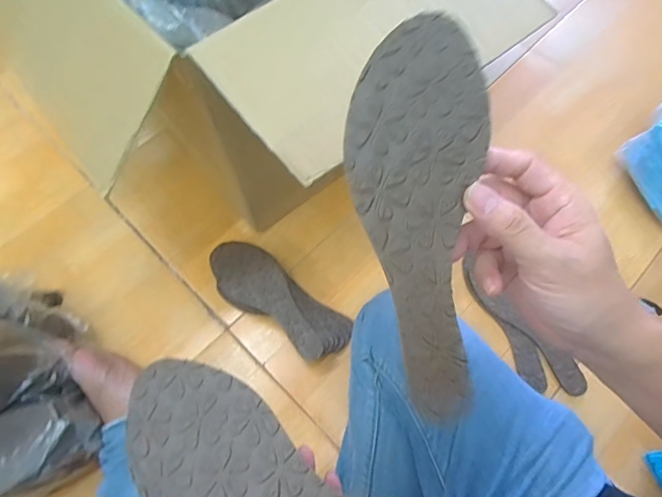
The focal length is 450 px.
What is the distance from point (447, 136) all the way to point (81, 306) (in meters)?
0.678

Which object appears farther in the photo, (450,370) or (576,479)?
(576,479)

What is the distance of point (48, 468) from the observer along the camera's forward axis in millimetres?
504

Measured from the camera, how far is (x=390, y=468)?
1.626 feet

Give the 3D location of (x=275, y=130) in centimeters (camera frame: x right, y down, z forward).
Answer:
(-5.0, -10.6, 40.3)

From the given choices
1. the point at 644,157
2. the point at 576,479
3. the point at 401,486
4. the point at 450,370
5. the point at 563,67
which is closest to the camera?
the point at 450,370

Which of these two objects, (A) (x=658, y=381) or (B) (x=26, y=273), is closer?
(A) (x=658, y=381)

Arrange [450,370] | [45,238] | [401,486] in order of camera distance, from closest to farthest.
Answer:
[450,370] → [401,486] → [45,238]

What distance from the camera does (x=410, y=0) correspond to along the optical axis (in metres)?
0.471

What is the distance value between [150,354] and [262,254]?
0.228m

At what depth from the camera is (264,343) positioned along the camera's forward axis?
0.665 m

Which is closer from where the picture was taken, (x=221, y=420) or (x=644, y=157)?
(x=221, y=420)

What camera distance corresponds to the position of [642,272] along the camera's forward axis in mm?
706

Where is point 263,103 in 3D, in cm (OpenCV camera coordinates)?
(-6.3, -13.4, 41.4)

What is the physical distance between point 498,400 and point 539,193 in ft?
0.964

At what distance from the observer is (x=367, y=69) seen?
25.2 centimetres

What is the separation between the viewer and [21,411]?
1.742ft

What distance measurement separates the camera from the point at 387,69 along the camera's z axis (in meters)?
0.250

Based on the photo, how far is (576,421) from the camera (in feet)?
1.592

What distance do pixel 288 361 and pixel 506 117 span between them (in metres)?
0.653

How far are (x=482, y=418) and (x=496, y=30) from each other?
41.7 centimetres

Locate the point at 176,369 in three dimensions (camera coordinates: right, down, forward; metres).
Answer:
(-0.103, 0.080, 0.296)

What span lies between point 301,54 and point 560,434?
472mm
